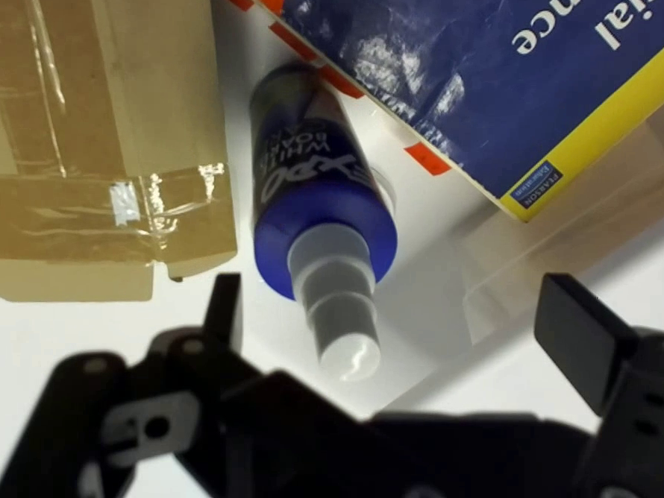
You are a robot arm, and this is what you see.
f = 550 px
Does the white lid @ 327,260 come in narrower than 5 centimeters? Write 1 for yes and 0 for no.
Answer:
1
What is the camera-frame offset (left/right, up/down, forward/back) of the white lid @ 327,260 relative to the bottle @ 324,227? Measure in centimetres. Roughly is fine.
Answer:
0 right / 1 down / 1 back
